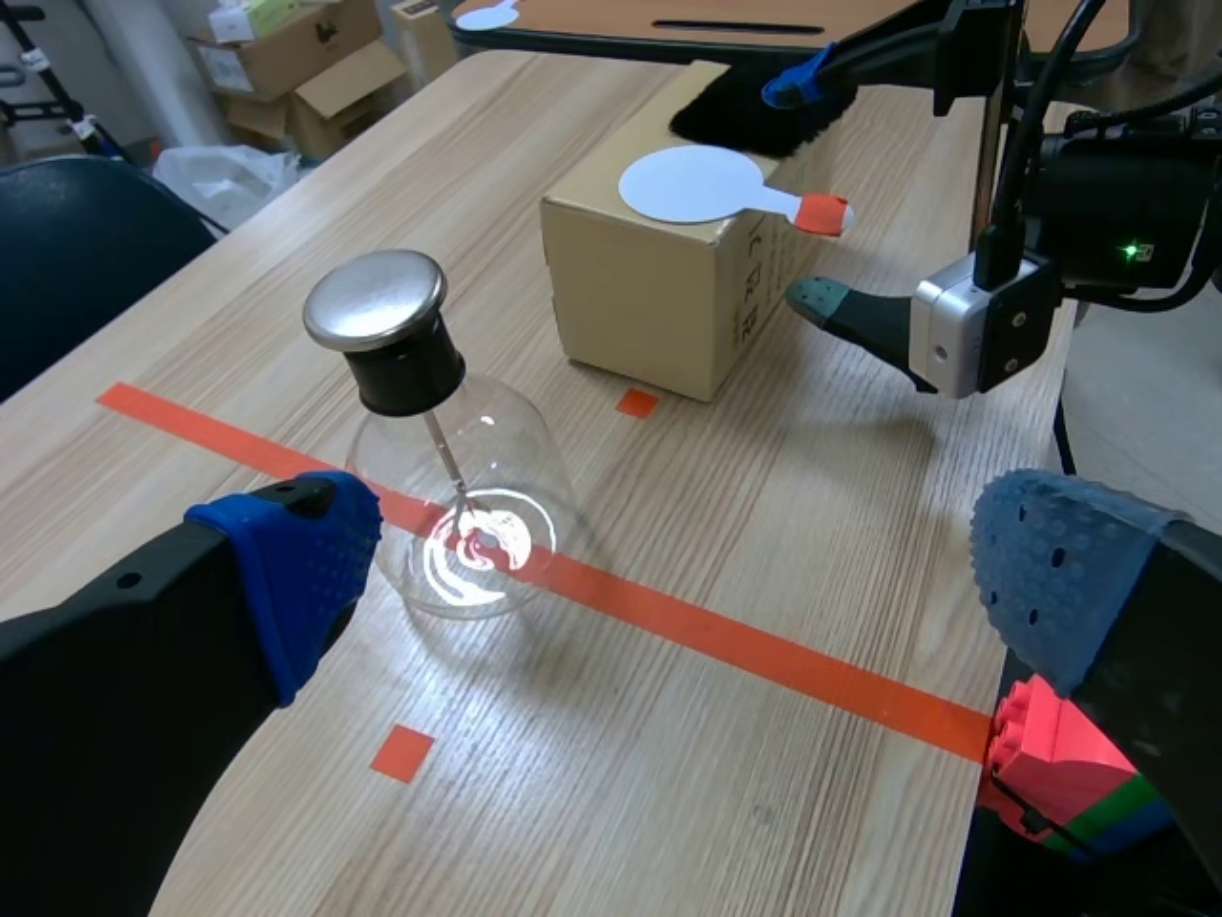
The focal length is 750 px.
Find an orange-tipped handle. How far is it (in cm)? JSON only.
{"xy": [825, 214], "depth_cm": 34.3}
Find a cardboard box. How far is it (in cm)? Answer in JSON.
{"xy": [319, 37], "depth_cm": 194.5}
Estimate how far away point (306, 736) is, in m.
0.317
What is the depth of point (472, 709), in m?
0.317
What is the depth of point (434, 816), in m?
0.290
